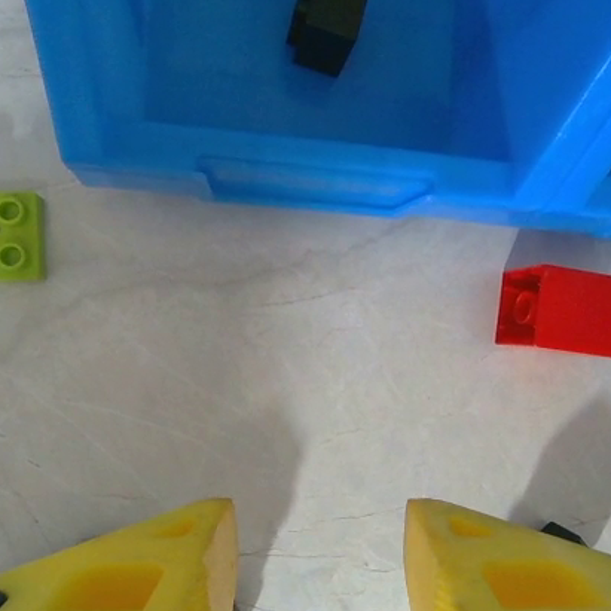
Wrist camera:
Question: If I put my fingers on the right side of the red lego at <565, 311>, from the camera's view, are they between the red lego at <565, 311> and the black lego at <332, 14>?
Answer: no

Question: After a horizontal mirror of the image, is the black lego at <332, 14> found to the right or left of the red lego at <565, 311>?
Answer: right

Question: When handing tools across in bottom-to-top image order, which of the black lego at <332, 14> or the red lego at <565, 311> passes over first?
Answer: the red lego

